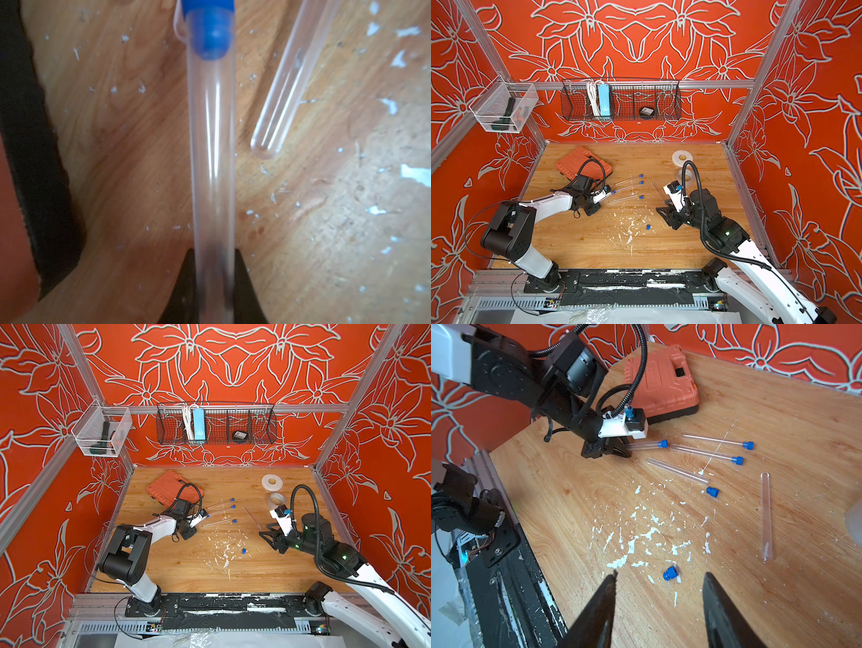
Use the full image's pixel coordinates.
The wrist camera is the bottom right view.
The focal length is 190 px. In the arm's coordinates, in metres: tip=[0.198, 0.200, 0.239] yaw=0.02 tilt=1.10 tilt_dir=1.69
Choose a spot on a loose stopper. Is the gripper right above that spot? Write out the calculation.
Loose stopper: at (712, 491)
Where the gripper would land: (689, 609)
Offset right in the image ~ 0.058 m
Offset up in the image ~ 0.175 m
Image right, in the arm's axes = (cos(yaw), sin(yaw)) = (cos(0.02), sin(0.02)) = (1.000, 0.020)
Image up, in the arm's axes = (-sin(yaw), cos(yaw)) = (-0.020, 1.000)
Move = offset right * image right + offset up * image up = 0.058 * (1.000, 0.020) + 0.175 * (-0.020, 1.000) = (0.055, 0.176) m
New position = tip + move = (0.198, 0.200) + (0.055, 0.176) = (0.253, 0.376) m
Distance to move = sqrt(0.055**2 + 0.176**2) = 0.184 m
Lined up (within 0.02 m)? 0.184 >= 0.02, so no
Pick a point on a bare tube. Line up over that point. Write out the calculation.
Bare tube: at (766, 516)
Where the gripper would land: (689, 609)
Offset right in the image ~ 0.142 m
Offset up in the image ~ 0.124 m
Image right, in the arm's axes = (cos(yaw), sin(yaw)) = (cos(0.02), sin(0.02)) = (1.000, 0.020)
Image up, in the arm's axes = (-sin(yaw), cos(yaw)) = (-0.020, 1.000)
Move = offset right * image right + offset up * image up = 0.142 * (1.000, 0.020) + 0.124 * (-0.020, 1.000) = (0.140, 0.127) m
New position = tip + move = (0.198, 0.200) + (0.140, 0.127) = (0.338, 0.327) m
Distance to move = sqrt(0.140**2 + 0.127**2) = 0.189 m
Lined up already (within 0.02 m)? 0.189 >= 0.02, so no
